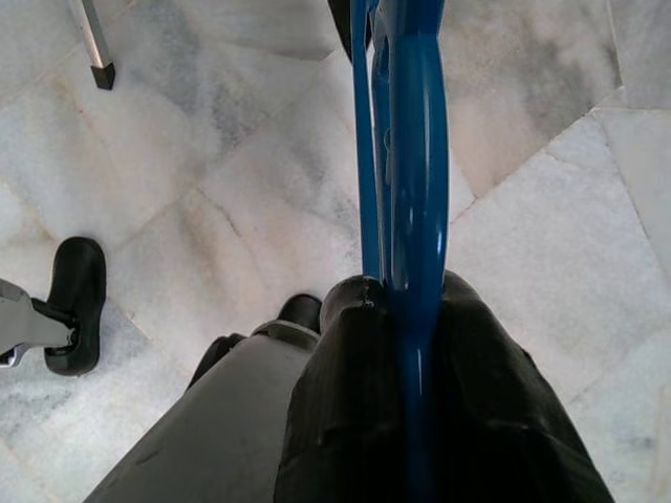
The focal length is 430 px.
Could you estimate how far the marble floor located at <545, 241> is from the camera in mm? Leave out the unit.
645
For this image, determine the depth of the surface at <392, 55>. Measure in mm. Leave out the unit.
74
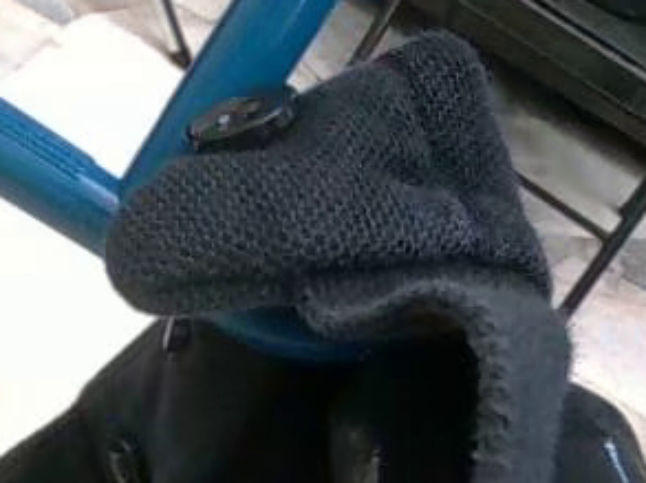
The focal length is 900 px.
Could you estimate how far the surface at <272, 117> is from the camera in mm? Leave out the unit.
82
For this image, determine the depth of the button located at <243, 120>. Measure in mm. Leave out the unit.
84
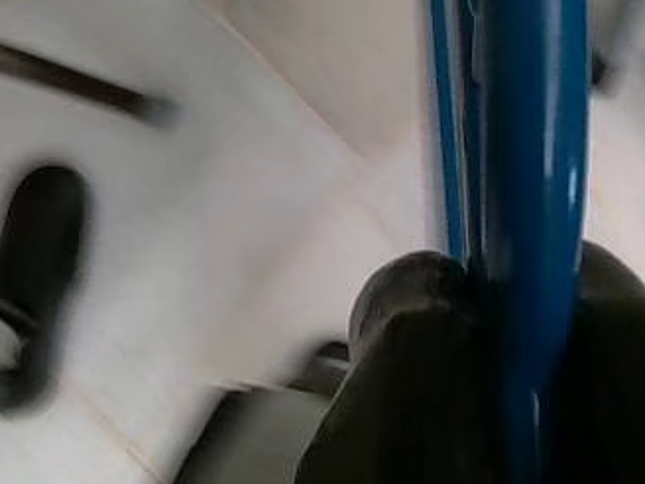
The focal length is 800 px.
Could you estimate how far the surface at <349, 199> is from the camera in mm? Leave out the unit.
620
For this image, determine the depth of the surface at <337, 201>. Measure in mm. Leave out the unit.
620
